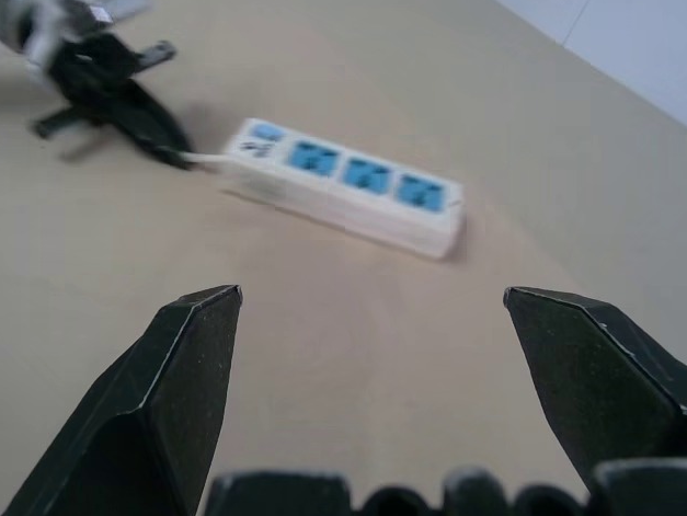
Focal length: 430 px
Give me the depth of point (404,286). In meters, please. 0.303 meters
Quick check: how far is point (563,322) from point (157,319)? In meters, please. 0.073 meters
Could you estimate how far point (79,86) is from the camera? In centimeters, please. 29.8 centimeters
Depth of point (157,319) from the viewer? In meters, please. 0.073 meters
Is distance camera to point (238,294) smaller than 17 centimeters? Yes
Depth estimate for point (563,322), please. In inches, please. 3.2 inches
